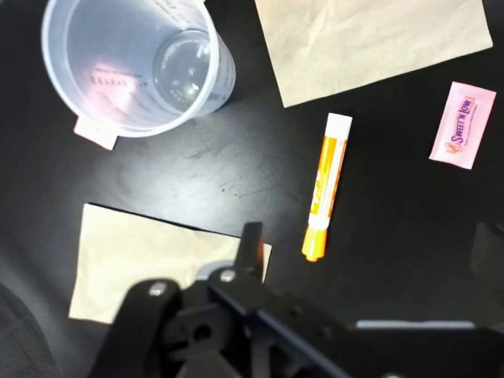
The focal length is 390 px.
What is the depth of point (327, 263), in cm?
33.6
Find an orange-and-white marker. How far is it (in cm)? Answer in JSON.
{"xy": [339, 121], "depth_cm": 30.5}
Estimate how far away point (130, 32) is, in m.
0.26
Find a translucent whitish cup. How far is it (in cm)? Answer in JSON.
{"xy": [140, 63], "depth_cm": 29.2}
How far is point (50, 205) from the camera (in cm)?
34.2
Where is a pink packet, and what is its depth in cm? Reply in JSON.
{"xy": [469, 99], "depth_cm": 30.4}
